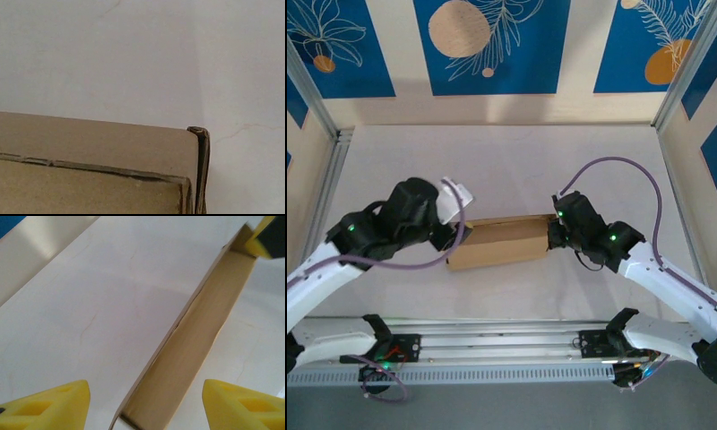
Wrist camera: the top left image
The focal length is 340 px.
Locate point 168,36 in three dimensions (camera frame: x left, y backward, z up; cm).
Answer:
(-2.4, -29.6, 6.2)

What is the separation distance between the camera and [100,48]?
31.0 cm

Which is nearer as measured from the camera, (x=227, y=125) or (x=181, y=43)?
(x=227, y=125)

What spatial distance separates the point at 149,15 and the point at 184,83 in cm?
7.5

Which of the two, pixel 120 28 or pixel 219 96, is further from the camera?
pixel 120 28

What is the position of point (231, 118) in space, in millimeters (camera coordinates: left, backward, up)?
(-72, -262, -9)

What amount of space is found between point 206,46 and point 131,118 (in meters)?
0.088

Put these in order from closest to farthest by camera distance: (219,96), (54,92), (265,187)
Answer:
(265,187) → (219,96) → (54,92)

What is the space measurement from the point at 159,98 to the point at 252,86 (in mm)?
77

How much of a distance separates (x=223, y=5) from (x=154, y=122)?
0.393 feet

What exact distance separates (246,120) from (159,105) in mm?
72

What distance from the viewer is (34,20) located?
33.6 cm

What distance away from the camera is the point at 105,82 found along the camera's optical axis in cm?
29.9

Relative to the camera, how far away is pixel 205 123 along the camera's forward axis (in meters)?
0.266

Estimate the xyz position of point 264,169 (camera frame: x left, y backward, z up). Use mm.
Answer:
(-93, -245, -47)

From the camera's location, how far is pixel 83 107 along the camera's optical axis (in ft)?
0.976

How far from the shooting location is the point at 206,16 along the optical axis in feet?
0.960

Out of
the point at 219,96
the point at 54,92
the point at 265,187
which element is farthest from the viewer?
the point at 54,92

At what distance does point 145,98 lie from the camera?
286 mm

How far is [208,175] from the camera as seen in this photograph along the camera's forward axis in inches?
10.02

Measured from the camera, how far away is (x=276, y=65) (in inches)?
10.43

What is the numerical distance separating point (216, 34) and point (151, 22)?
0.060 m

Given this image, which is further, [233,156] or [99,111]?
[99,111]
